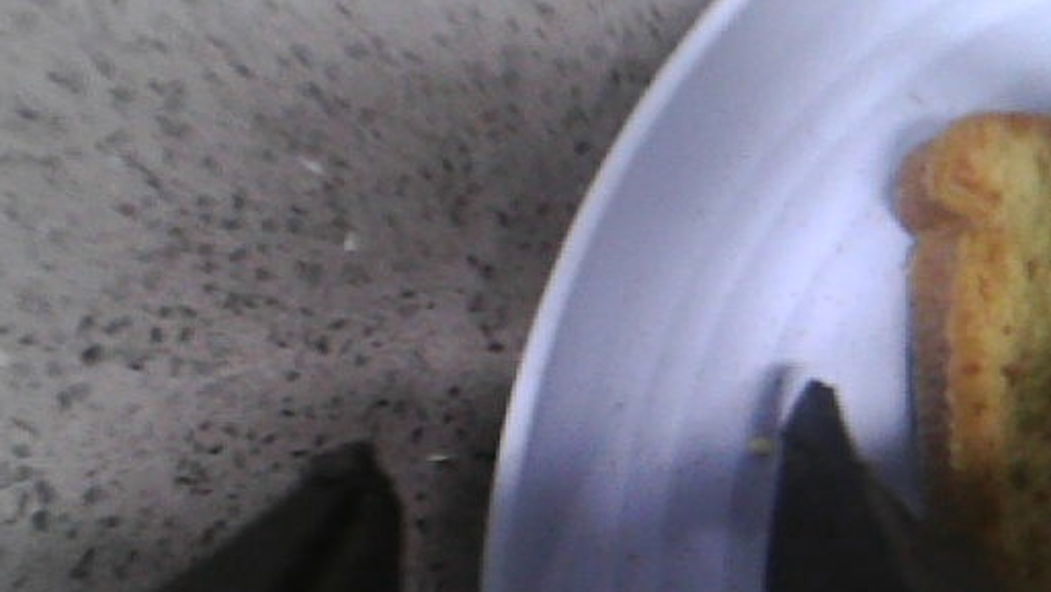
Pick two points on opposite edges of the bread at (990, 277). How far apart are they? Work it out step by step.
Physical size ≈ 5.1 cm
Endpoints: (954, 524), (1014, 115)
Size in pixels = sqrt((1014 - 954)^2 + (524 - 115)^2) = 413 px
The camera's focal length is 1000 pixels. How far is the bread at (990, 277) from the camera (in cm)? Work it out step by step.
Depth = focal length * physical size / size in pixels = 1000 * 5.1 / 413 = 12.3 cm
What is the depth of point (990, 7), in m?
0.14
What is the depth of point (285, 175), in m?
0.14
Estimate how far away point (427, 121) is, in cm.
14.2
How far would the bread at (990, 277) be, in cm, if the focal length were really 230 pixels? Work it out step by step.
Depth = focal length * physical size / size in pixels = 230 * 5.1 / 413 = 2.8 cm
